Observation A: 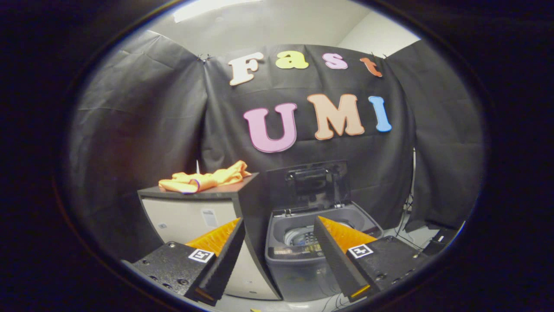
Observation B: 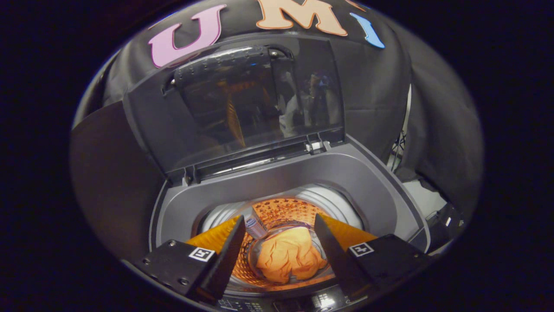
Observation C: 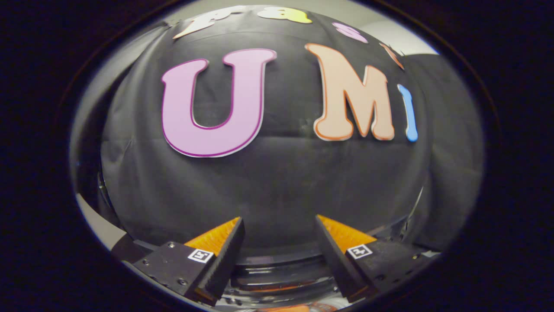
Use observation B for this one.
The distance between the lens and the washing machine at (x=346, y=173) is 21.8 cm.
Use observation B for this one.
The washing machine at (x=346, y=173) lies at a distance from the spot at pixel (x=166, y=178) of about 32.1 cm.
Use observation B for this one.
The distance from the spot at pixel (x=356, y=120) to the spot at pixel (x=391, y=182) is 45.5 cm.
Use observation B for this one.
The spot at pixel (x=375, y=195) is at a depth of 17.2 cm.
